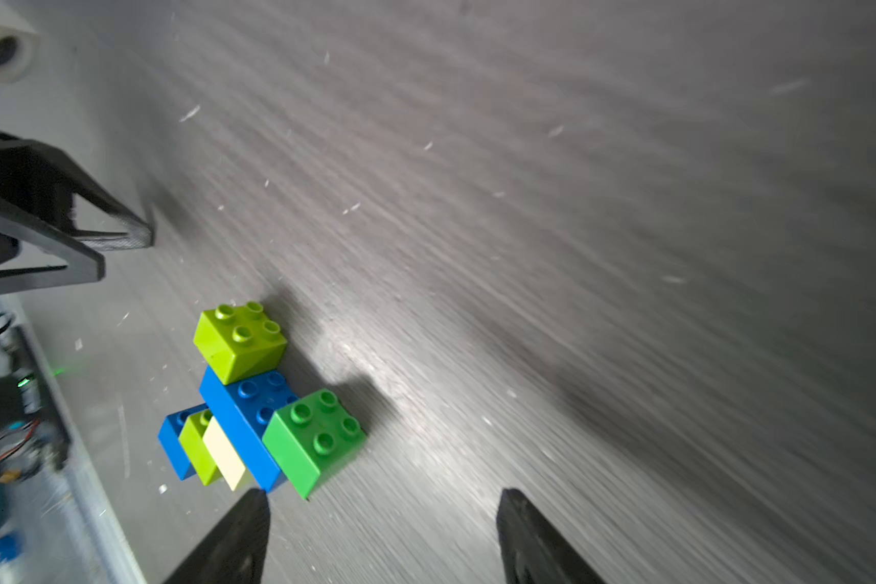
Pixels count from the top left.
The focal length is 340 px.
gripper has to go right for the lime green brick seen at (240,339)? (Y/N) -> N
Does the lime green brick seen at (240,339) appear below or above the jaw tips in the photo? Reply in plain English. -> In the photo, the lime green brick seen at (240,339) is above the jaw tips.
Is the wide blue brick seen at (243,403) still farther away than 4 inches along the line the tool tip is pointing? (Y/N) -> N
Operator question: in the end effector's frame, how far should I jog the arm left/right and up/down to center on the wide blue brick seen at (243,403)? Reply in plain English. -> Move 2.9 inches to the left and 1.0 inches down.
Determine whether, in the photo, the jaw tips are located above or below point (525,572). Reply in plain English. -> In the photo, the jaw tips are above point (525,572).
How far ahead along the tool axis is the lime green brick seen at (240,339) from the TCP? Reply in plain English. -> Still 3.1 inches.
